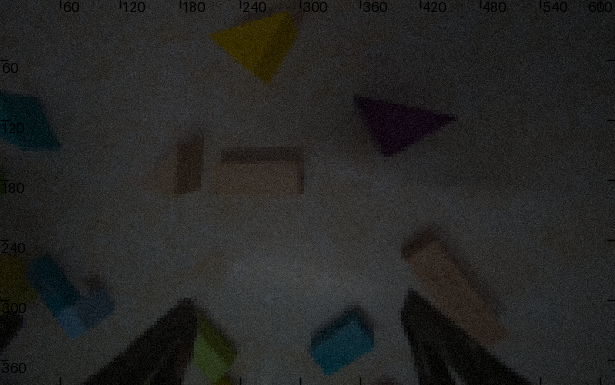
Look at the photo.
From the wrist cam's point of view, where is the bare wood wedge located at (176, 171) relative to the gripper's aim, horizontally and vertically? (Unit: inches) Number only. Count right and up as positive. [-3.9, 0.8]
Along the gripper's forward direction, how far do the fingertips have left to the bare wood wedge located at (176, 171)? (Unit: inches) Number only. 3.7
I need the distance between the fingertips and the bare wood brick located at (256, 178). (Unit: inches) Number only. 3.9
